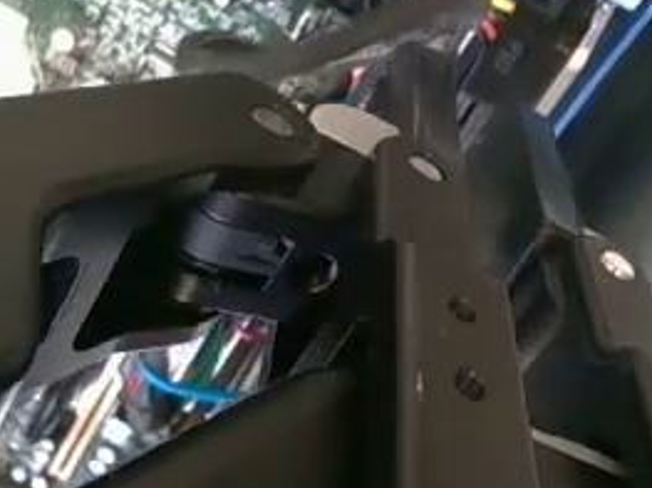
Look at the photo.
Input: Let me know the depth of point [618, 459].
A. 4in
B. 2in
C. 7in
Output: A
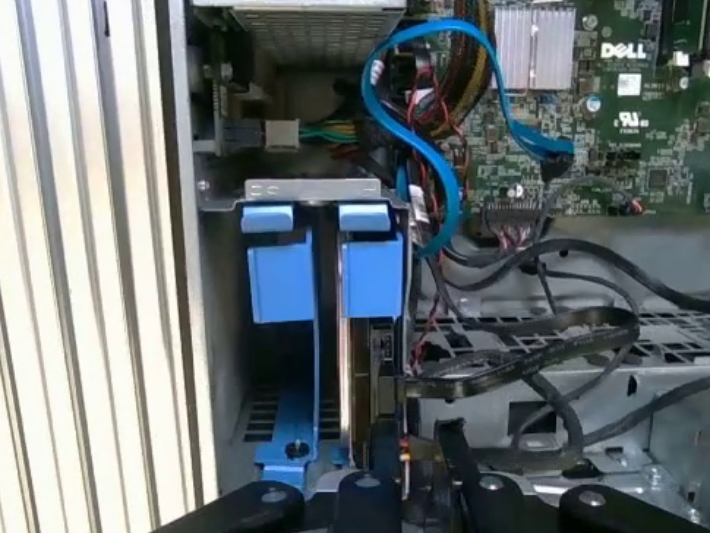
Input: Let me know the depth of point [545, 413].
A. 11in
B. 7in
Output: A
